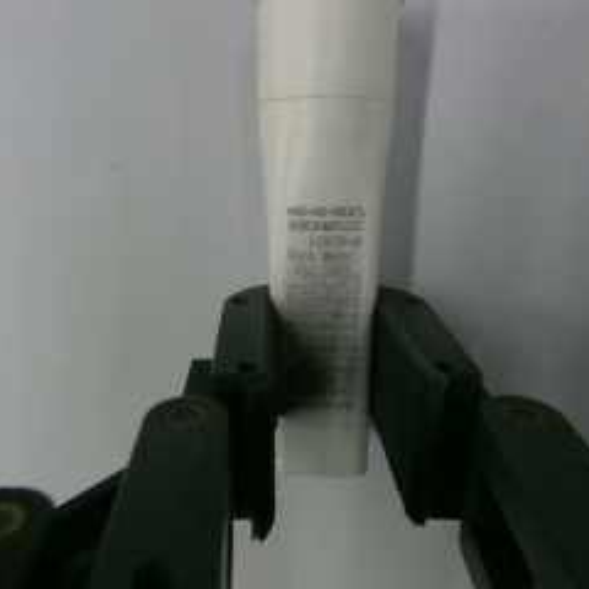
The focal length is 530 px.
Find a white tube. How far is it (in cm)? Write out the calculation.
Pixel: (322, 185)
Opposite edges: (268, 238), (379, 238)
Apparent size = 379 − 268 = 111 px
Physical size ≈ 1.8 cm
Depth = focal length × physical size ÷ apparent size = 530 × 1.8 ÷ 111 = 8.6 cm
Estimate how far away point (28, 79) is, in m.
0.141
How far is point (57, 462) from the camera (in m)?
0.168
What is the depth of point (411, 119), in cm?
10.5
